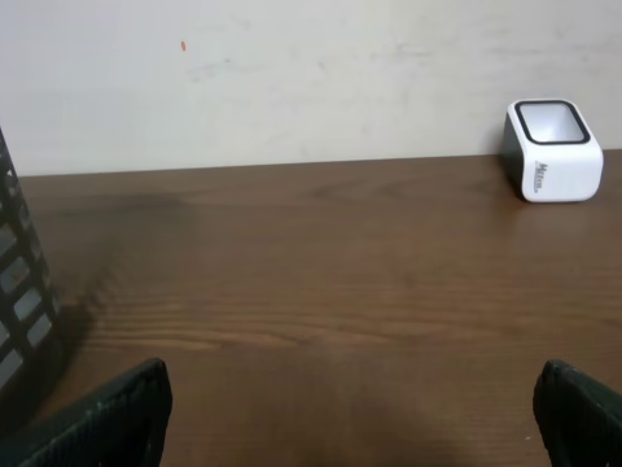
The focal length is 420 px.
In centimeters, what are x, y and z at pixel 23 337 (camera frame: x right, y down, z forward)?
(-17.6, 6.4, 27.4)

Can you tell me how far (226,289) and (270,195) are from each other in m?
0.180

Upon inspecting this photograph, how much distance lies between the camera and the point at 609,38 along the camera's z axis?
0.500 metres

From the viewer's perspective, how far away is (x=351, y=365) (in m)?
0.299

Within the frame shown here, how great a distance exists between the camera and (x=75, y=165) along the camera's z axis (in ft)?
2.099

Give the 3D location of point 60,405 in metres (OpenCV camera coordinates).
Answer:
(-0.167, 0.115, 0.296)

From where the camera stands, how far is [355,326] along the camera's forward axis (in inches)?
13.00

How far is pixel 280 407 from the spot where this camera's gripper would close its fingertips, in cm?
20.0

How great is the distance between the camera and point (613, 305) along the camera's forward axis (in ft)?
1.042

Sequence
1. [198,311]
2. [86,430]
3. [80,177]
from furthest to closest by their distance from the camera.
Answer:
[80,177], [198,311], [86,430]

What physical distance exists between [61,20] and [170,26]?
13.2 centimetres

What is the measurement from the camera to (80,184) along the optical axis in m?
0.608

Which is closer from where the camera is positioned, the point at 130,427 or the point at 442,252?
the point at 130,427

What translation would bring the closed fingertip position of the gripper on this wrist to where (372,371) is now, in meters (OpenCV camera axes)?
(0.036, 0.063, 0.198)

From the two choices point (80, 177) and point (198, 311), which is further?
point (80, 177)

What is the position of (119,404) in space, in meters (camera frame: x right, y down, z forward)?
(-0.036, 0.033, 0.083)

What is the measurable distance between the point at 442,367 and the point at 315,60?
415mm

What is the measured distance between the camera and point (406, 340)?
31.3 centimetres

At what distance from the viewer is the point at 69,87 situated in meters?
0.582

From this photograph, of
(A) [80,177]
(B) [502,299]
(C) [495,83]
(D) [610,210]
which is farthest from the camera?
(A) [80,177]

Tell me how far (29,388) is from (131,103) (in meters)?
0.414

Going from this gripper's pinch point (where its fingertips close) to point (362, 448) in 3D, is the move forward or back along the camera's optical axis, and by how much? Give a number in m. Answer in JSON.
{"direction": "forward", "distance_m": 0.152}

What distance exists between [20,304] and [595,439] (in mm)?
301

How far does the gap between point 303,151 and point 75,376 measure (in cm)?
39.7

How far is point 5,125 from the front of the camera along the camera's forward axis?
2.012 feet

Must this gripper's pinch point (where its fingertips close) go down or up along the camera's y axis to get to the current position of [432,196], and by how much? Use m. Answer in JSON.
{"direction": "up", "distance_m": 0.078}

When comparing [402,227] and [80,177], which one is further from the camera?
[80,177]
